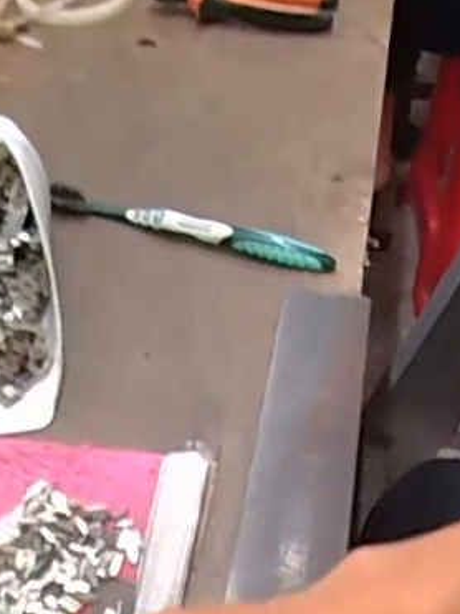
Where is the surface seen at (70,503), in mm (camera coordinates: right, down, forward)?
(-70, 87, 417)

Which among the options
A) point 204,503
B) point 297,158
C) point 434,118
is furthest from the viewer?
point 434,118

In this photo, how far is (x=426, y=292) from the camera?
1446 mm

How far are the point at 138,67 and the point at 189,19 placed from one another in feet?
0.283

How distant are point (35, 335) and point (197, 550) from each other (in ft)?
0.473

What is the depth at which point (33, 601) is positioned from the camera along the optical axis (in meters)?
0.387

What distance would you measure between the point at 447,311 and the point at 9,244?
0.484 metres

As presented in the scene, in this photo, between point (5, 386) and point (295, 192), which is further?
point (295, 192)

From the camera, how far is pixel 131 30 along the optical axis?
2.428 ft

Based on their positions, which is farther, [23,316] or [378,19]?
[378,19]

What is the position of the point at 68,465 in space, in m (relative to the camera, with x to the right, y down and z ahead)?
(-0.075, 0.074, 0.436)

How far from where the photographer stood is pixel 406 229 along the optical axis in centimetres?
165.3

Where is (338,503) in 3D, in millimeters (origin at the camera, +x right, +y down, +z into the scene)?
(50, 90, 423)

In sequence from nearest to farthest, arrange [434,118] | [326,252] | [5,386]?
[5,386] → [326,252] → [434,118]

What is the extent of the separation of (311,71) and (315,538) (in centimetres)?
39.2

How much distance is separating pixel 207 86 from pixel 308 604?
437 mm

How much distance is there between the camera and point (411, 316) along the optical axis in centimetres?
151.4

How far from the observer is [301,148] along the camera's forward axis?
2.047ft

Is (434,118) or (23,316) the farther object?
(434,118)

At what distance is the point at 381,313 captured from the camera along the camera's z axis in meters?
1.503

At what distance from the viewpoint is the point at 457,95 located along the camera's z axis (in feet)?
4.803

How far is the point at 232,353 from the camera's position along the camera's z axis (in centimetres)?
50.8

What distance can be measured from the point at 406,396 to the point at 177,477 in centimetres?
62.3
